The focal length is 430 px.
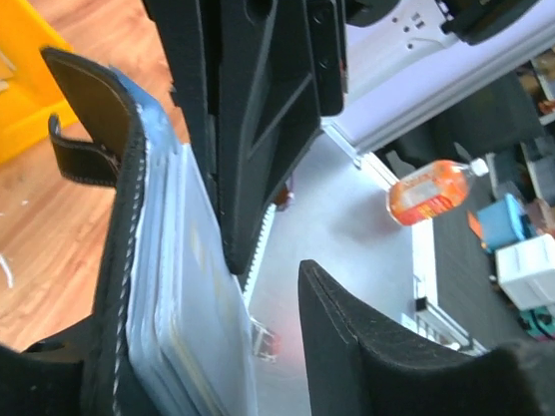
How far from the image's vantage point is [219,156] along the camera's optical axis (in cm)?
13.2

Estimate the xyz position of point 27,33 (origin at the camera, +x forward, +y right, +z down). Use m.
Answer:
(0.422, -0.257, -0.180)

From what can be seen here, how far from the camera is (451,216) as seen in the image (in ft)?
12.191

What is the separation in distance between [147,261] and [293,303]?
0.568m

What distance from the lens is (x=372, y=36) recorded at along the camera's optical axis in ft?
1.648

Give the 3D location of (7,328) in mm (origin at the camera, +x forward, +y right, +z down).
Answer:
(353, -233, 104)

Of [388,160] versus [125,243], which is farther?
[388,160]

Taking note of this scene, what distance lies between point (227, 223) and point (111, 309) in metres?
0.071

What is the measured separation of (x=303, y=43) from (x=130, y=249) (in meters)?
0.113

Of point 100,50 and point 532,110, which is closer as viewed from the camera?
point 100,50

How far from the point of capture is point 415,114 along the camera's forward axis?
0.884 metres

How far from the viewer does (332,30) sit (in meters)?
0.156

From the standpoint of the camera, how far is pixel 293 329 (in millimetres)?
600

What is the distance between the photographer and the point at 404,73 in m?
0.841

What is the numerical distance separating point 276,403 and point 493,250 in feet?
12.994

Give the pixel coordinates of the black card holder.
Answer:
(117,212)

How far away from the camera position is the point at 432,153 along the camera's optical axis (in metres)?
2.494

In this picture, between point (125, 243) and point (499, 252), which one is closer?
point (125, 243)
